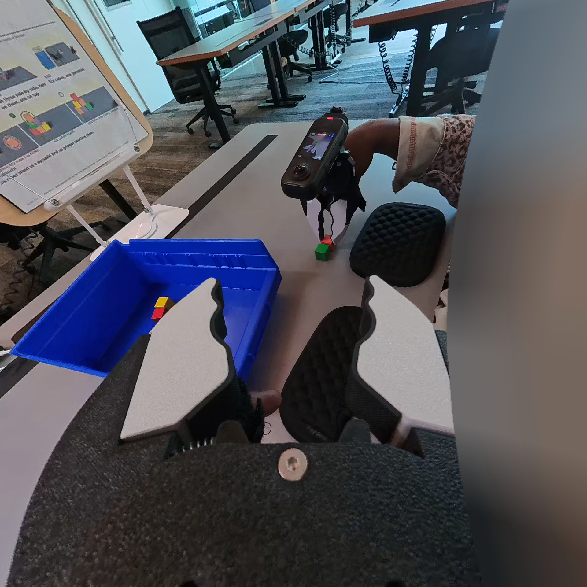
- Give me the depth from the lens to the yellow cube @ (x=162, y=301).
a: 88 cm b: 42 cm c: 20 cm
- b
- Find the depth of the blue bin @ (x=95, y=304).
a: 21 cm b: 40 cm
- b
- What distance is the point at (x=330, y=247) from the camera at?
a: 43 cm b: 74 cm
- a
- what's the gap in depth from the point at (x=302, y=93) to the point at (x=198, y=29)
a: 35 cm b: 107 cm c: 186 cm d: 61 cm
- b
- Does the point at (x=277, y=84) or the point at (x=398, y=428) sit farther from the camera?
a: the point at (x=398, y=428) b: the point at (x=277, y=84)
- b
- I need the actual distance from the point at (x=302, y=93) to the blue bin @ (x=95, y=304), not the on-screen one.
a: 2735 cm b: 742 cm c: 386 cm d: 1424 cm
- c
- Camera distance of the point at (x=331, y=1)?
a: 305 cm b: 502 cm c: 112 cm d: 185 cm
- a
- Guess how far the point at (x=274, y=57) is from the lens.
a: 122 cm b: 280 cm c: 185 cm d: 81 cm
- b
